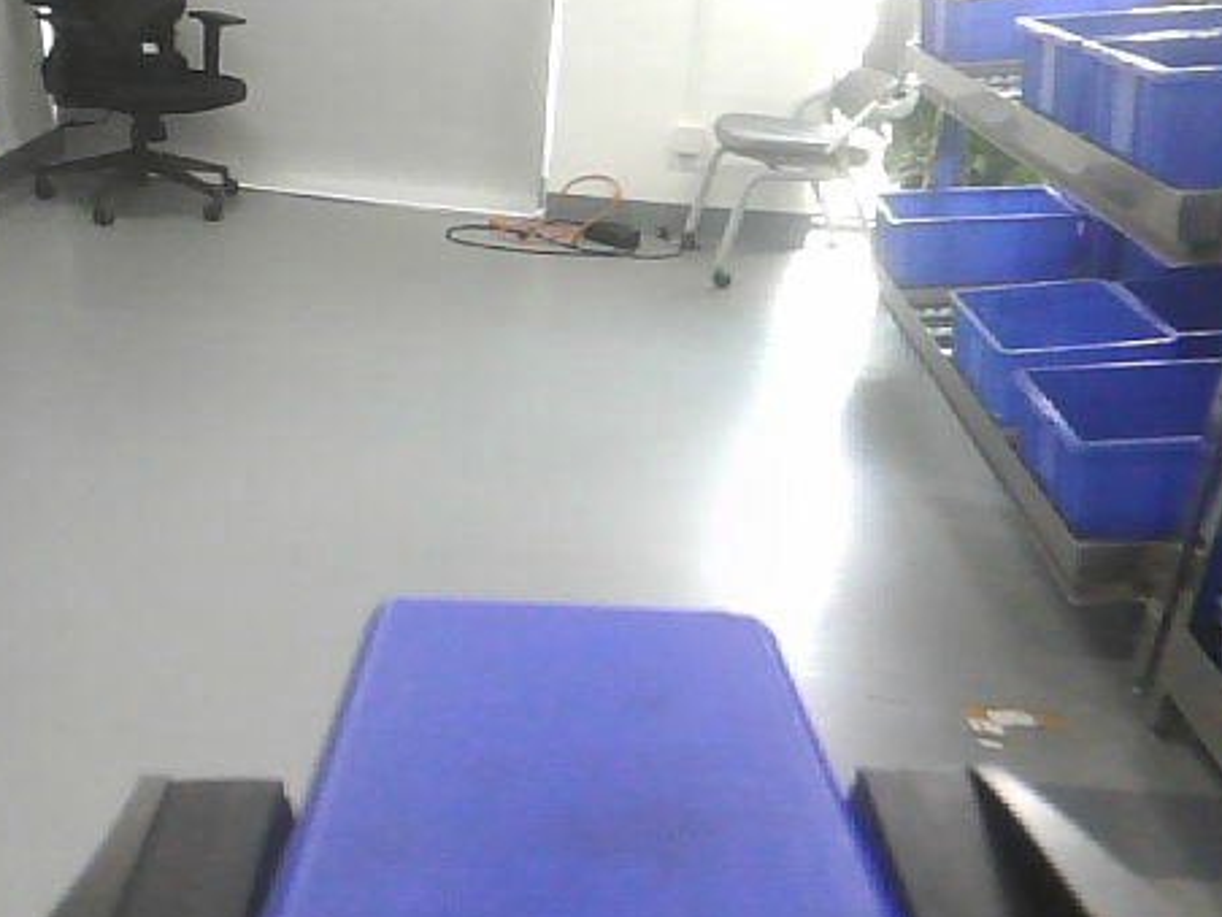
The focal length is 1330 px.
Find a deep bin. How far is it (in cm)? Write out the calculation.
Position in the image: (1047, 325)
Opposite edges: (960, 370), (1131, 296)
Size in pixels = √((1131 - 960)² + (370 - 296)²) = 186 px
True size ≈ 36.7 cm
Distance = focal length × true size / size in pixels = 1330 × 36.7 / 186 = 262.4 cm
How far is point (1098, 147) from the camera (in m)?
2.119
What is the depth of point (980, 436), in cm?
248.1
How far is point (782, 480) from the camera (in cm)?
267.0
